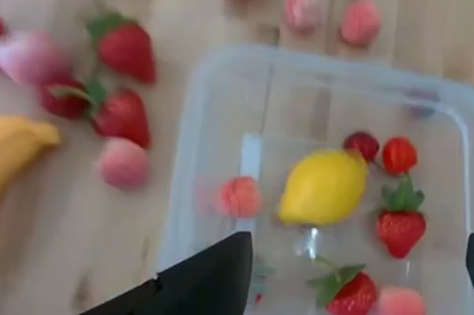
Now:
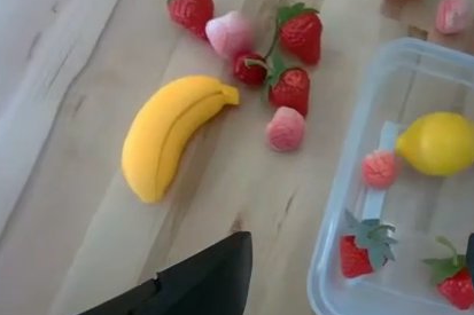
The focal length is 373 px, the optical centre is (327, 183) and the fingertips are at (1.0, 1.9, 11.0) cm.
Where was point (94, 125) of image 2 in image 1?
out of view
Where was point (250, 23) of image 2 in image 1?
[59, 42]
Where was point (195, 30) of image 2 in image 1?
out of view
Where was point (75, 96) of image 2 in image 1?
out of view
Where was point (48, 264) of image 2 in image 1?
out of view
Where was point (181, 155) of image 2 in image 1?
out of view
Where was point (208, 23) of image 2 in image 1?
out of view
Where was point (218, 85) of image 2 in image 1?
[23, 124]
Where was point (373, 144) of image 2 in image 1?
[234, 166]
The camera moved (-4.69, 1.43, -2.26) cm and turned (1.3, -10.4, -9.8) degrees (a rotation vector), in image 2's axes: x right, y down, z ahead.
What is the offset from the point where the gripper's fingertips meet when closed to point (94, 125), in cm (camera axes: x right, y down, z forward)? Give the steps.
Same point in image 1: out of view, so can't triangulate
Depth ≈ 25.8 cm
Right of the camera ≈ -16.3 cm
Down from the camera ≈ -4.1 cm
From the fingertips = (right, down, depth) − fingertips = (-16.3, -4.1, 25.8) − (1.0, 1.9, 11.0) = (-17.3, -6.0, 14.8) cm
If I closed now, would that point be between the fingertips? no
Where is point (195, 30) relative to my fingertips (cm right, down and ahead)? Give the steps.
Same point in image 1: out of view, so can't triangulate
Depth ≈ 26.6 cm
Right of the camera = (x − centre x) × depth / focal length = (195 − 327) × 26.6 / 373 = -9.4 cm
Down from the camera = (y − centre y) × depth / focal length = (30 − 183) × 26.6 / 373 = -10.9 cm
From the fingertips = (right, down, depth) − fingertips = (-9.4, -10.9, 26.6) − (1.0, 1.9, 11.0) = (-10.4, -12.8, 15.6) cm
If I closed now, would that point be between the fingertips? no
